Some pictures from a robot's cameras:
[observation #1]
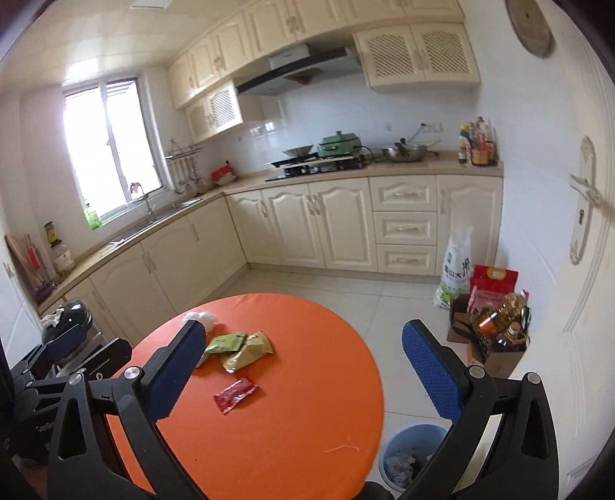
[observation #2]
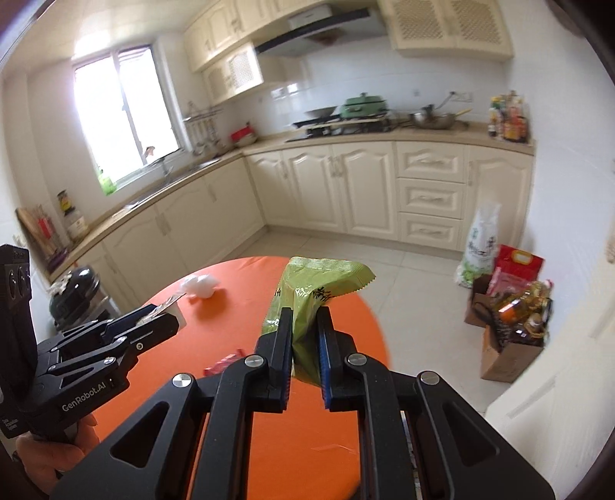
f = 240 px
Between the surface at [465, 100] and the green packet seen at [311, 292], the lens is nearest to the green packet seen at [311, 292].
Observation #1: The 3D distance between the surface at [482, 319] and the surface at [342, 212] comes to 1.00 metres.
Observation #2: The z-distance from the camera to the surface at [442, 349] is 0.85 metres.
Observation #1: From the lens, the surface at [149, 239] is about 1.29 metres away.
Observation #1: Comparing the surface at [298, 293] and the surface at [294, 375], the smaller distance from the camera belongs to the surface at [294, 375].
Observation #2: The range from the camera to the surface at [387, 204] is 1.32 metres.
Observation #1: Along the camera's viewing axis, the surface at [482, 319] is 0.72 metres out.
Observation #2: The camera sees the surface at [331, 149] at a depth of 1.31 metres.
